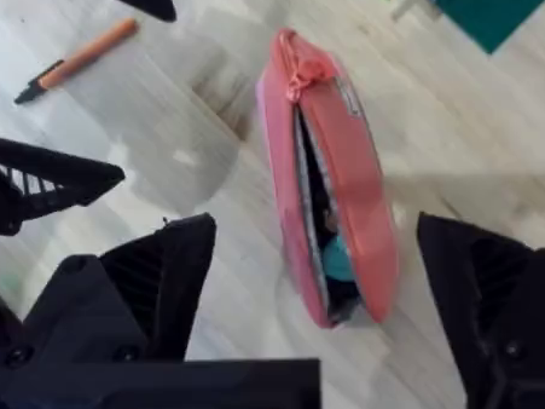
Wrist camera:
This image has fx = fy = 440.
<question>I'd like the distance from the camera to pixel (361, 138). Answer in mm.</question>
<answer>Pixel (361, 138) sits about 319 mm away.</answer>
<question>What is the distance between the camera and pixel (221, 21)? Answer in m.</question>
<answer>About 0.410 m from the camera.</answer>
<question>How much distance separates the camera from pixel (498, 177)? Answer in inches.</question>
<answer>Close to 13.9 in.</answer>
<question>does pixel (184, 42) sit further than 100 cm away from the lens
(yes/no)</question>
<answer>no</answer>
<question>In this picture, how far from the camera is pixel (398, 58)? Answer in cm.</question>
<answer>Its depth is about 37.1 cm.</answer>
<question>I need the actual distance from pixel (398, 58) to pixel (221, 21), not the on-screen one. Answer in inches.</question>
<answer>About 6.5 in, straight-line.</answer>
